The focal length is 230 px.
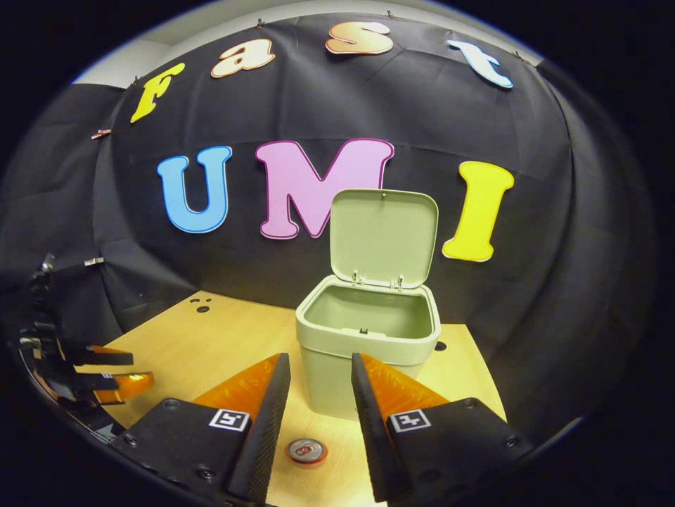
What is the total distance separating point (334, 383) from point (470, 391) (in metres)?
0.37

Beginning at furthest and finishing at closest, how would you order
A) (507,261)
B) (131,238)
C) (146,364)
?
(131,238) > (507,261) > (146,364)

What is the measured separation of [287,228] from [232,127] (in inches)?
15.01

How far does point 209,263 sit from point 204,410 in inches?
30.31

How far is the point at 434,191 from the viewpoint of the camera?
487mm

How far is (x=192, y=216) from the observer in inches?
23.82

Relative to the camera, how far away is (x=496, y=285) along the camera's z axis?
0.56 metres

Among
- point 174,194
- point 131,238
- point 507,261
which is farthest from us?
point 131,238

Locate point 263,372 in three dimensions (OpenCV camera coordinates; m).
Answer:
(-0.042, 0.079, 0.110)

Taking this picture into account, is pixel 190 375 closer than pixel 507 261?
Yes

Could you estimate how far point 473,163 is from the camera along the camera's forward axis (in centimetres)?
42.8

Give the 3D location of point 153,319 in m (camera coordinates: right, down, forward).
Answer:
(-0.646, 0.260, 0.565)

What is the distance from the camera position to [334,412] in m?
0.31

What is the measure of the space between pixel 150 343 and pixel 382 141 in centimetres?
89.1

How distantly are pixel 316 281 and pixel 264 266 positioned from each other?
0.17m

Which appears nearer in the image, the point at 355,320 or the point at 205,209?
the point at 355,320

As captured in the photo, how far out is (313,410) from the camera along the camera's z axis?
0.33 meters

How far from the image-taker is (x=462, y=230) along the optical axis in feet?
1.67

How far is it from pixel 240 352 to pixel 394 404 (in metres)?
0.55

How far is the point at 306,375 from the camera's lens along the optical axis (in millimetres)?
287

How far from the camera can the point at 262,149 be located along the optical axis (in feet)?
1.68

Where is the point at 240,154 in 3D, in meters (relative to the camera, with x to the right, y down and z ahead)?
(-0.260, -0.313, 0.526)

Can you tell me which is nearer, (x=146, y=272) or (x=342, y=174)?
(x=342, y=174)
